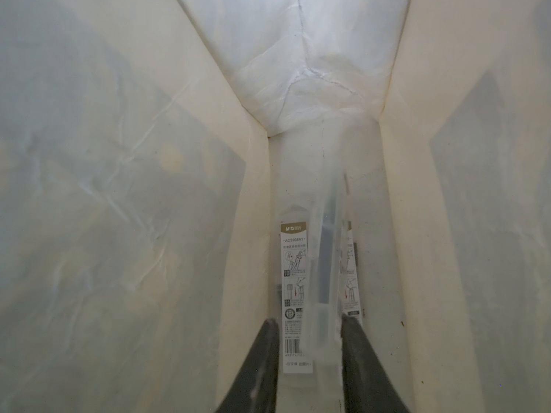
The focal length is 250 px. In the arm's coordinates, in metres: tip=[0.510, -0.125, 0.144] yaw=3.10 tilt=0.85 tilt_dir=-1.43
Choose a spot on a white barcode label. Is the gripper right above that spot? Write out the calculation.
White barcode label: pixel (293, 231)
Where the gripper would land: (337, 310)
Error right in the image ≈ -0.037 m
Error up in the image ≈ 0.062 m
Image right, in the arm's axes = (cos(yaw), sin(yaw)) = (cos(3.10), sin(3.10)) = (-0.999, 0.042)
Image up, in the arm's axes = (-sin(yaw), cos(yaw)) = (-0.042, -0.999)
Move = error right × image right + error up × image up = -0.037 × (-0.999, 0.042) + 0.062 × (-0.042, -0.999) = (0.034, -0.063) m
Target = tip + move = (0.510, -0.125) + (0.034, -0.063) = (0.544, -0.188) m
Length of the move = √(0.034² + (-0.063)²) = 0.072 m
Lined up (within 0.02 m)? 0.072 ≥ 0.02, so no
